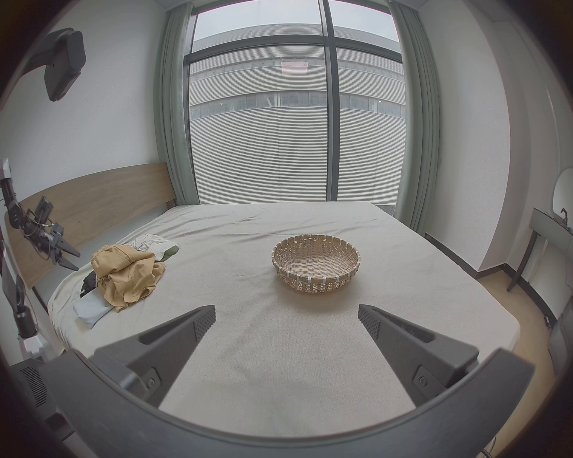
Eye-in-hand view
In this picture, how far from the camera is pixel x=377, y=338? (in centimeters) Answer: 7.0 centimeters
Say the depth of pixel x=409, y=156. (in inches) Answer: 43.3 inches
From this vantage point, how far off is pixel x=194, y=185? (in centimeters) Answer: 137.6 centimeters
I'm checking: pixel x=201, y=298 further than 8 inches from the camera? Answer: Yes
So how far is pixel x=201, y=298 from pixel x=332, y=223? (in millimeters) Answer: 754 millimeters
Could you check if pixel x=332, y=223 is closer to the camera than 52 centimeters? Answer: No
